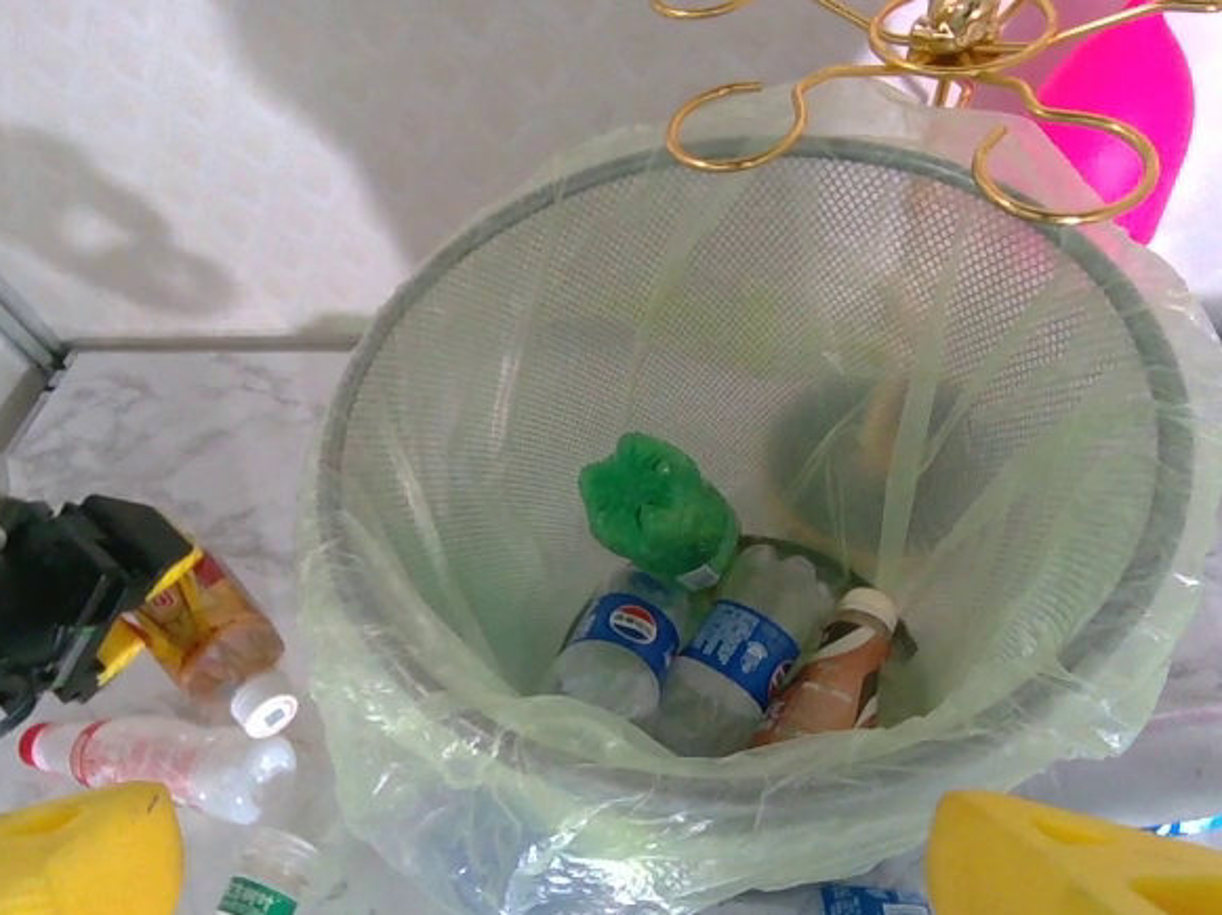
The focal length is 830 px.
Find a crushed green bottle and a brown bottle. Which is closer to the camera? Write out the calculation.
Crushed green bottle: pixel (655, 507), depth ≈ 39.6 cm
Brown bottle: pixel (827, 663), depth ≈ 44.6 cm
Compare the depths: 39.6 < 44.6
Answer: crushed green bottle
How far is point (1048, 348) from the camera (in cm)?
28.1
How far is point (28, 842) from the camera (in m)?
0.077
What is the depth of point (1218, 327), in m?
0.560
